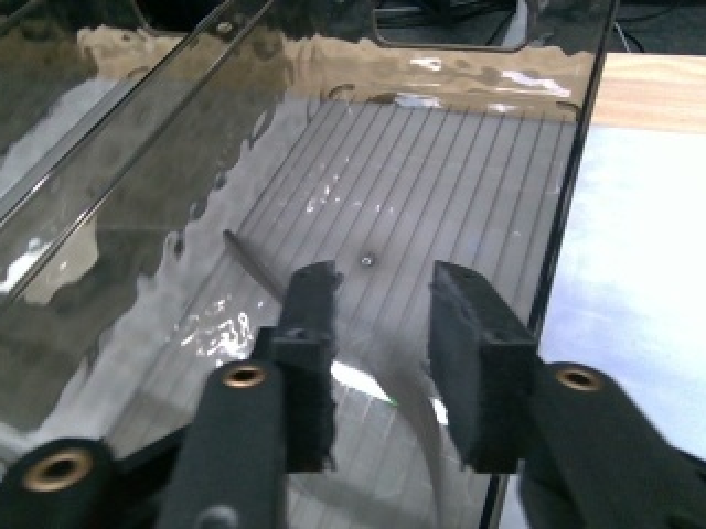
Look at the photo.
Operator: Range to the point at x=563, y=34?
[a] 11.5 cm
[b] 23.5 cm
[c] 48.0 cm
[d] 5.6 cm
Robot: [b] 23.5 cm
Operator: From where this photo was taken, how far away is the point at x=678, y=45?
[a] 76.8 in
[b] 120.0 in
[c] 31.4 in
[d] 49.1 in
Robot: [d] 49.1 in
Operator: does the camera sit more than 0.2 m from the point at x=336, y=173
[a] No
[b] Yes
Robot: [b] Yes
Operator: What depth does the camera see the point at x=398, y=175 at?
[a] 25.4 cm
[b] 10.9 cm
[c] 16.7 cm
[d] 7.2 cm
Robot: [a] 25.4 cm
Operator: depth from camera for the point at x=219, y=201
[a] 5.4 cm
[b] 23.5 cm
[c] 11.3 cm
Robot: [b] 23.5 cm
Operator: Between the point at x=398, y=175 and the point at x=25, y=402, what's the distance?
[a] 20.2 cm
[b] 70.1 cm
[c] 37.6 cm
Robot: [a] 20.2 cm
